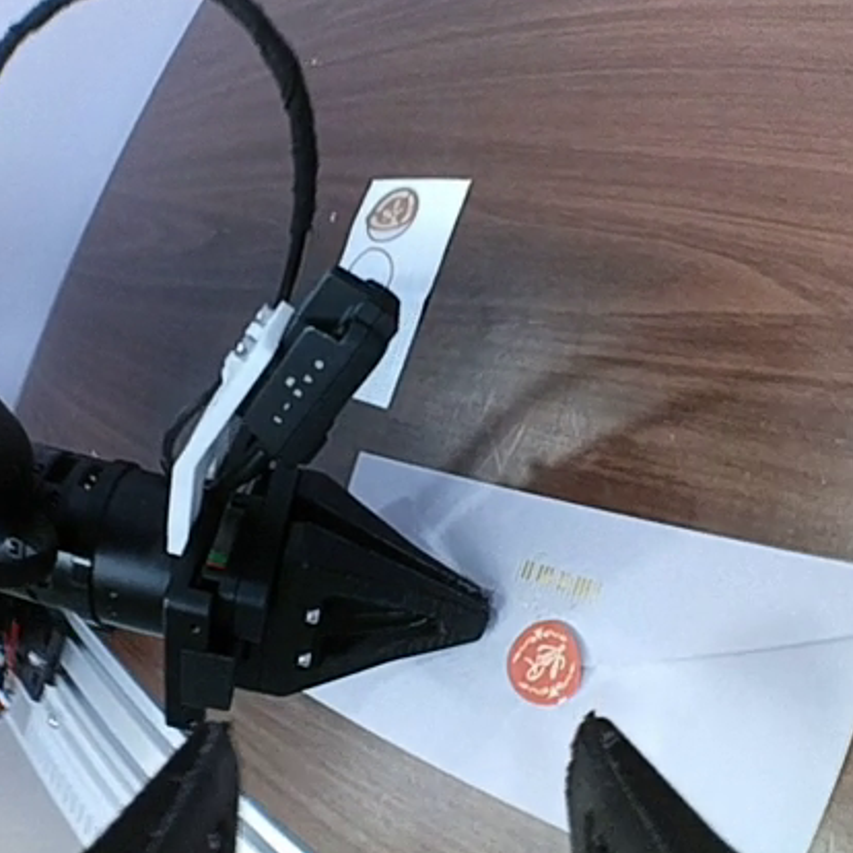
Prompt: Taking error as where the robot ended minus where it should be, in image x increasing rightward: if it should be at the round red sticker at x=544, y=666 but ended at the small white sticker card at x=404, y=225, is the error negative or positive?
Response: negative

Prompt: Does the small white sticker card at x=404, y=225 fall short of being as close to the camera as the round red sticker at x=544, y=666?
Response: yes

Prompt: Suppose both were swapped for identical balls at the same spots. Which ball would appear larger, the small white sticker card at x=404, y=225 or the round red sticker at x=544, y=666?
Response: the round red sticker

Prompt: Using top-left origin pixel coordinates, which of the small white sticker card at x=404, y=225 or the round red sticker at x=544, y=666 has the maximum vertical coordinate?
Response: the round red sticker

